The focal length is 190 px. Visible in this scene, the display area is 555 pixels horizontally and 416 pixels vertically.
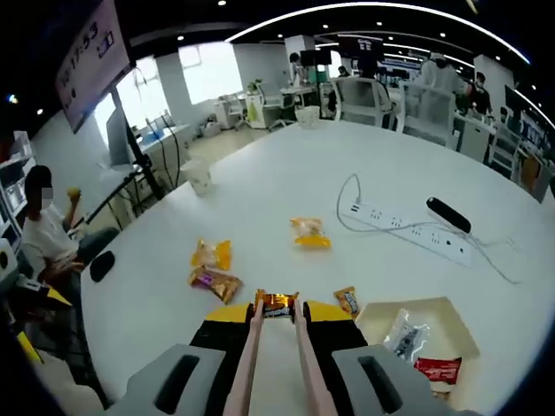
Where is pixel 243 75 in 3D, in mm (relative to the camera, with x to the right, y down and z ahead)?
(-1001, -3893, 4425)

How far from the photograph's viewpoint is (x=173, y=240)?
1.161 ft

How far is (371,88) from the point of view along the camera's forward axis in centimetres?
123.4

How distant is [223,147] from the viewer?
3.200 metres

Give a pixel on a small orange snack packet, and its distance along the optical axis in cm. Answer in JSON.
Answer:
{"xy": [276, 304], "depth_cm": 11.9}

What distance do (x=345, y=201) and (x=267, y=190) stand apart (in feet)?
0.584

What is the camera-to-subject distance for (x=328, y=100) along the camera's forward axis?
3592 millimetres

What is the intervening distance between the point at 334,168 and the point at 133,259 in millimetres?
545

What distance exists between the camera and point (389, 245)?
25.8 cm

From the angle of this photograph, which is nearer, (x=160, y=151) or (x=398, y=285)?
(x=398, y=285)

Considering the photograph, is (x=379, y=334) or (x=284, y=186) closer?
(x=379, y=334)

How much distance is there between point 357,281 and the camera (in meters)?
0.226

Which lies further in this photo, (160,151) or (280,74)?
(280,74)

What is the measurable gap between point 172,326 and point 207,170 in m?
0.376

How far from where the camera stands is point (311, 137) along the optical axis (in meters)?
0.671

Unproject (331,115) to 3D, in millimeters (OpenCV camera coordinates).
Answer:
(1111, -1947, 3469)

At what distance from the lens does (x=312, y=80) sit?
3104 millimetres

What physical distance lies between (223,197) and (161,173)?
6.210 ft
